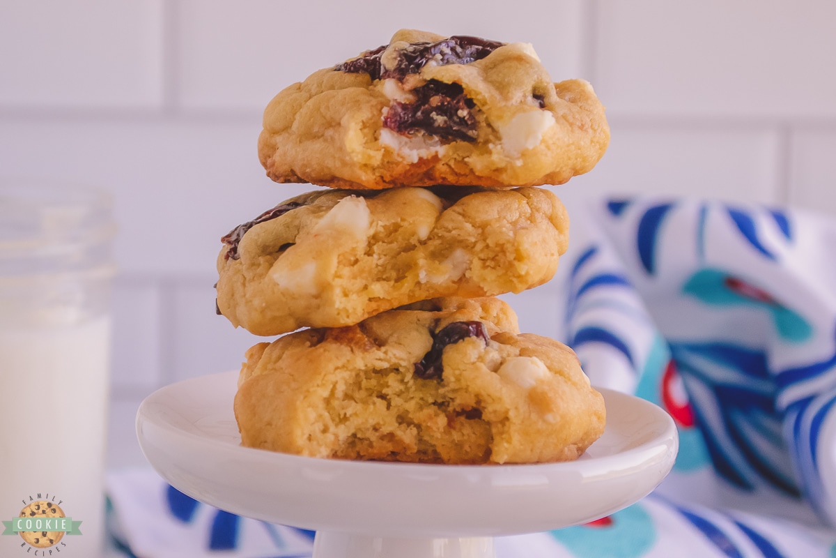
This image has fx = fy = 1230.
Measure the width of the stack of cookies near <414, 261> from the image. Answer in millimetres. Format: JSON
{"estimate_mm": 83}

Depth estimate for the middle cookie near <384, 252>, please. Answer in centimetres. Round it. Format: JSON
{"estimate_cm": 24}

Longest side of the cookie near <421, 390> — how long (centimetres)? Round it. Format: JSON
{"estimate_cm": 7}

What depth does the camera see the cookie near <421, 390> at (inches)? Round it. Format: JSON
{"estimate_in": 10}

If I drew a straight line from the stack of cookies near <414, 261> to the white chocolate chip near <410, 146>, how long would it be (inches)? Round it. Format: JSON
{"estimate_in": 1}

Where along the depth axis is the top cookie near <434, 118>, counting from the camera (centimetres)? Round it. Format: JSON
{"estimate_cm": 24}

